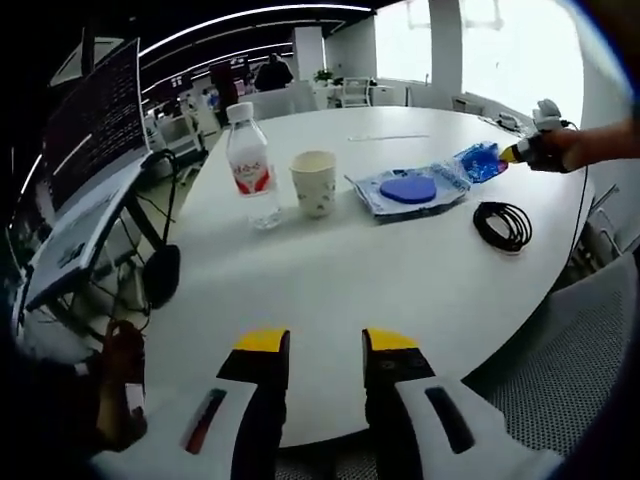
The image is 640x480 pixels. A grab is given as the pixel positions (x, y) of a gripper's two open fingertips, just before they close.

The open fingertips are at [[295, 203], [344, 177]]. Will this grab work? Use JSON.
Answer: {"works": true}

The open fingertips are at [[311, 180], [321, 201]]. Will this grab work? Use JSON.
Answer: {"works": true}

